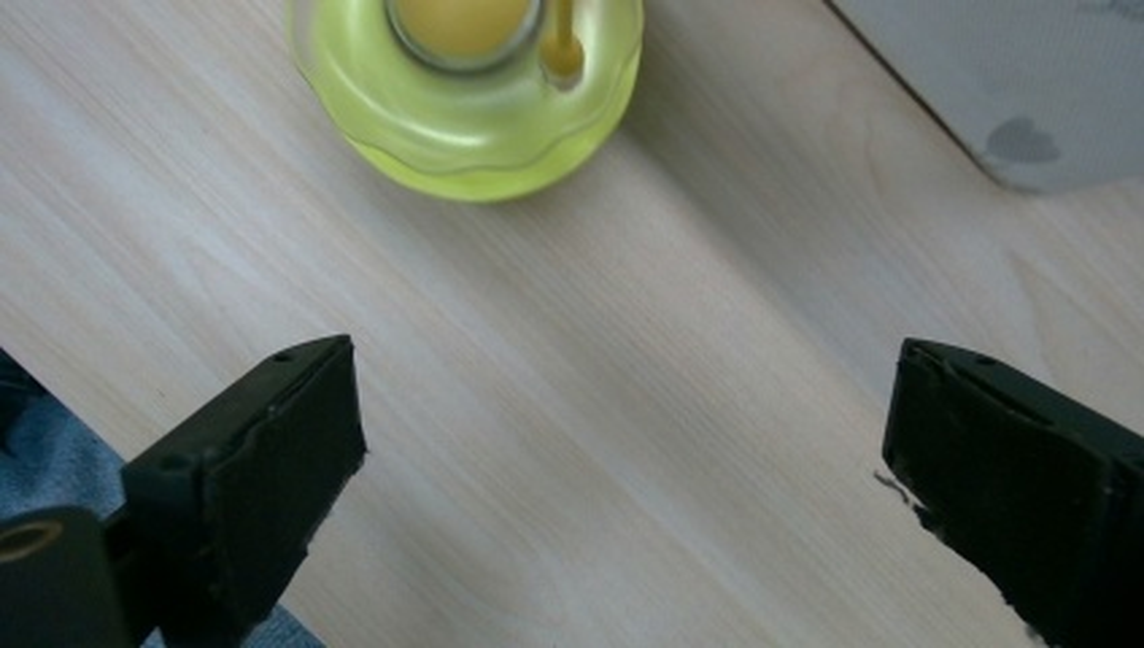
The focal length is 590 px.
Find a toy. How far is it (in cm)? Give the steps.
Location: (465, 87)
Edges: (322, 101), (630, 101)
Span in the image = 630 − 322 = 308 px
Actual span ≈ 7.5 cm
Distance = focal length × actual span ÷ span in the image = 590 × 7.5 ÷ 308 = 14.4 cm
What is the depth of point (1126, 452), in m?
0.060
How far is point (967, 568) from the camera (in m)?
0.206
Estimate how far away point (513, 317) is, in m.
0.195
